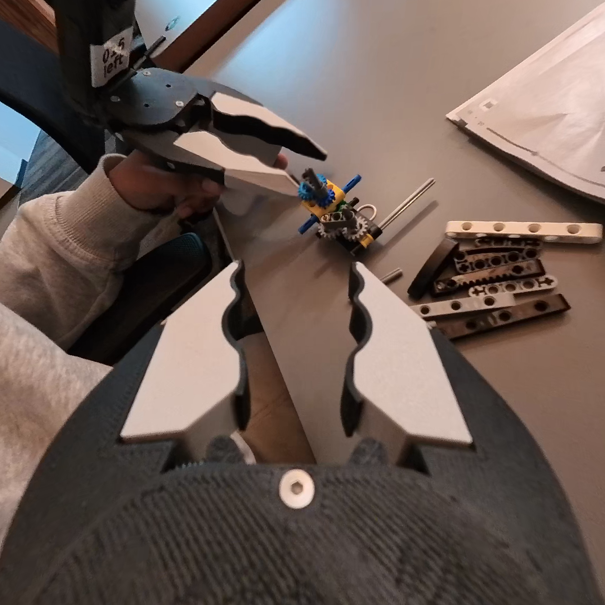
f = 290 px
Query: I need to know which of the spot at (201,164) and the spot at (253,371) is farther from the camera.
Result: The spot at (253,371)
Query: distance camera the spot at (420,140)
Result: ~21.8 cm
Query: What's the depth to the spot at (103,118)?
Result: ~19.4 cm
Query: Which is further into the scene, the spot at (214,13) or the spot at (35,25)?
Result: The spot at (35,25)
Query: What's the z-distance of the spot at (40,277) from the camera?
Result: ~26.6 cm
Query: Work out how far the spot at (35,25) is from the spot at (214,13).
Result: ~125.8 cm
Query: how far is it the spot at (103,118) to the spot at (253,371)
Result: ~21.7 cm
